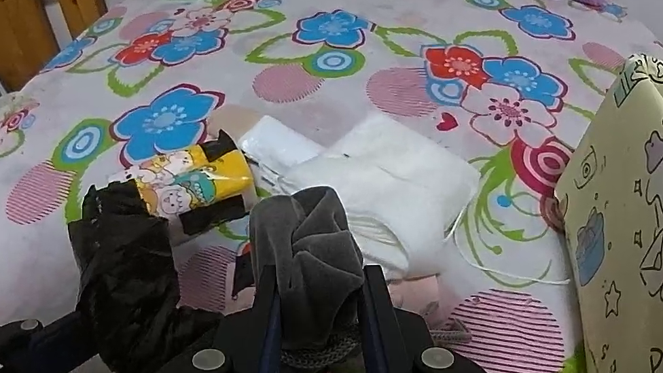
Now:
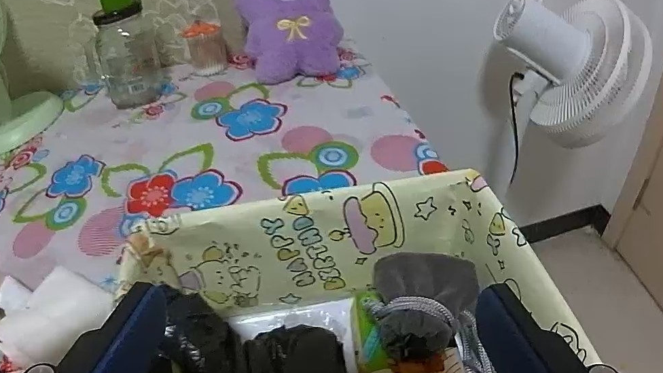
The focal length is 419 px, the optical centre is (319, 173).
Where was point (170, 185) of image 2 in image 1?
[477, 60]
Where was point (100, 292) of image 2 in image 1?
[449, 154]
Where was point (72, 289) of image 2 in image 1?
[413, 142]
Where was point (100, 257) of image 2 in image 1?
[410, 118]
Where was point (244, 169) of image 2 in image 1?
[558, 66]
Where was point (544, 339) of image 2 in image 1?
on the gripper
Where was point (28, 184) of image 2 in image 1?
[259, 27]
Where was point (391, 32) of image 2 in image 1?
out of view
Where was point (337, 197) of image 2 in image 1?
out of view
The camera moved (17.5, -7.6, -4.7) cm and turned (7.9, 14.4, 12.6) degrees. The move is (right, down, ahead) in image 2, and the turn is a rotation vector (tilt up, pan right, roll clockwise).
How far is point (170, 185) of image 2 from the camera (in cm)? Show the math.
In image 1: (477, 60)
Lens distortion: too large to triangulate
Depth ~ 39.5 cm
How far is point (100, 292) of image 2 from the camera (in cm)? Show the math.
In image 1: (449, 154)
Lens distortion: too large to triangulate
Depth ~ 26.7 cm
